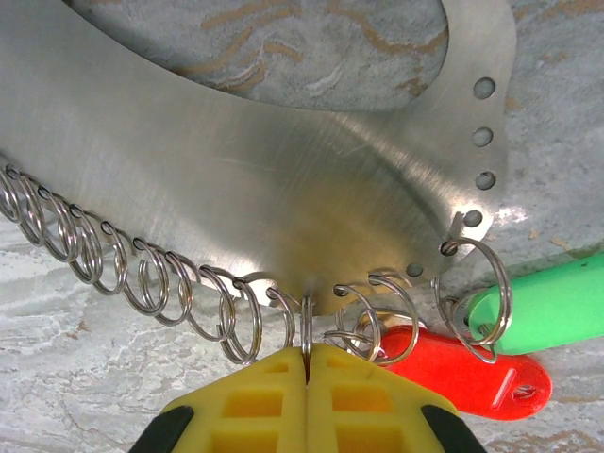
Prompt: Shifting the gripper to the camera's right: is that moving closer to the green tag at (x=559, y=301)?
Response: yes

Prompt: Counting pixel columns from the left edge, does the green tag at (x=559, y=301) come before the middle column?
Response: no

